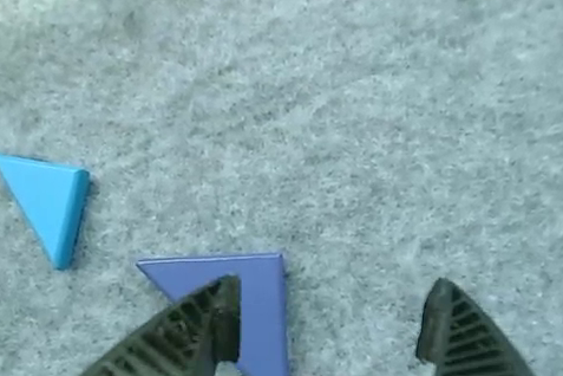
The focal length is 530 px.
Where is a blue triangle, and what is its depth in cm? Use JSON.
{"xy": [48, 196], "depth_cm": 17.7}
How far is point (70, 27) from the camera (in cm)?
19.8
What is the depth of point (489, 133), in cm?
17.4
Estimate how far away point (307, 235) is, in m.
0.174
